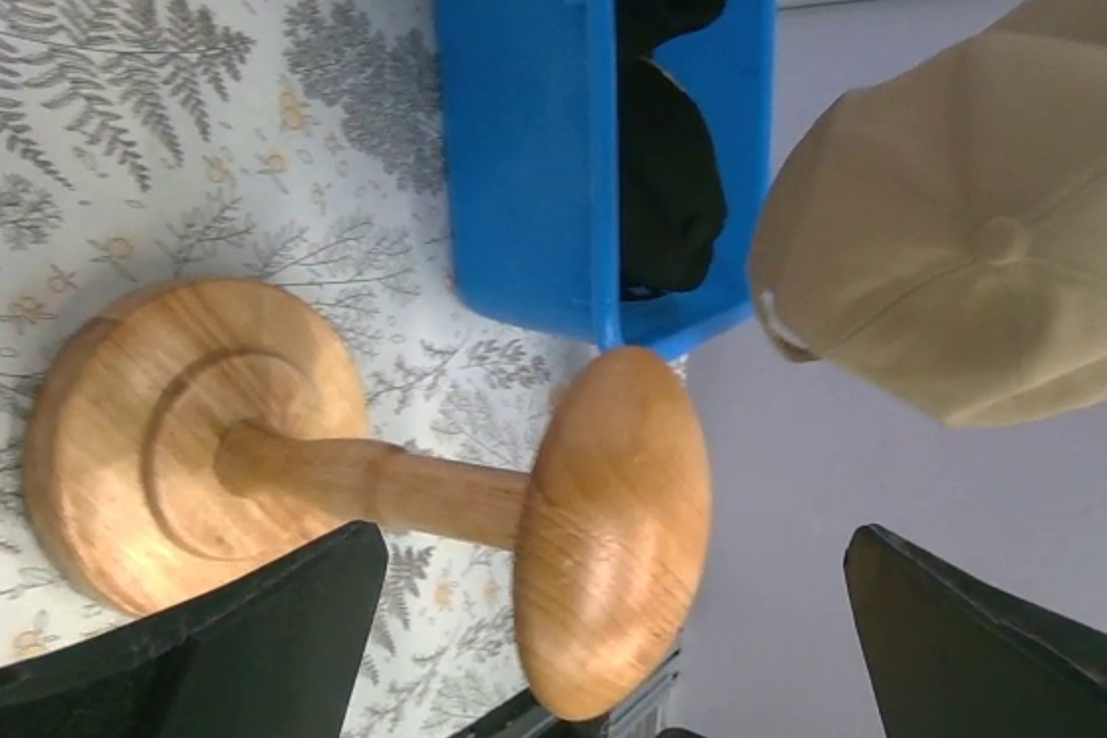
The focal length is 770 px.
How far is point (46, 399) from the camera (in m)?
0.276
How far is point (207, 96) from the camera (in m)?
0.326
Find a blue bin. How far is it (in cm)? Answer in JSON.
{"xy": [526, 18], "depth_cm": 40.0}
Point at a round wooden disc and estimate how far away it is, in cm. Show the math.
Position in the image: (181, 362)
Edge pixels: (26, 504), (353, 365)
Apparent span = √((353 - 26)² + (504 - 365)²) = 355 px
Physical span ≈ 14.9 cm
Depth = focal length × physical span / apparent span = 770 × 14.9 / 355 = 32.3 cm
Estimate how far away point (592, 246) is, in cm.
40.9
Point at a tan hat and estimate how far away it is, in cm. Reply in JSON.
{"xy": [996, 233], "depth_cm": 27.8}
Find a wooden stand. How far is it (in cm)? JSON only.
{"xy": [195, 439], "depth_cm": 31.1}
